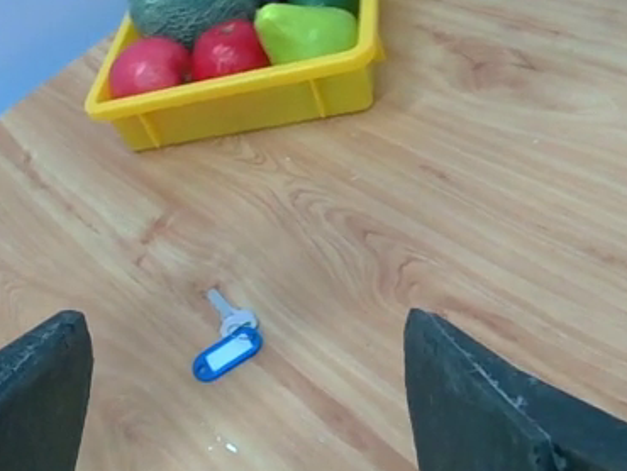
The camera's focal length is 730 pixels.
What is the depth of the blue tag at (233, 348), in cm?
46.1
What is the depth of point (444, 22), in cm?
62.3
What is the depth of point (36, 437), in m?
0.112
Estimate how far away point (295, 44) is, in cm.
55.2
